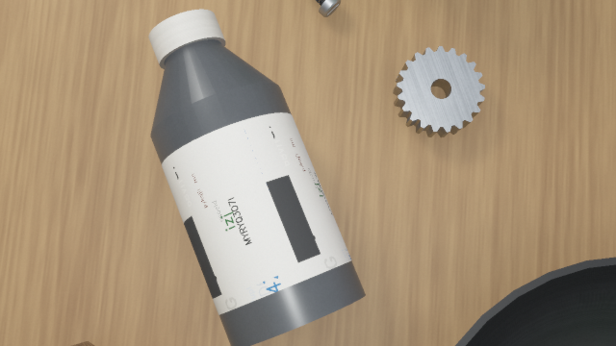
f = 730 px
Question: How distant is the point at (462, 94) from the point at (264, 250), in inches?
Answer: approx. 5 inches

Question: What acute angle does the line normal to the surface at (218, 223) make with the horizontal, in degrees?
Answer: approx. 60°

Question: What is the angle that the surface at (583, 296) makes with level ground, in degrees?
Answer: approx. 47°

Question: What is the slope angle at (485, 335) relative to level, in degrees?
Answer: approx. 57°

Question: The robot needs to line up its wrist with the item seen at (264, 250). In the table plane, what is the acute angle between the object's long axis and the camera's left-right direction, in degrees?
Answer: approx. 68°

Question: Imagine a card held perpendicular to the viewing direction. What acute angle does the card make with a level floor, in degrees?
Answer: approx. 9°

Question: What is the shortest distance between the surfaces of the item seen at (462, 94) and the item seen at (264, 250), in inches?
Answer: approx. 2 inches

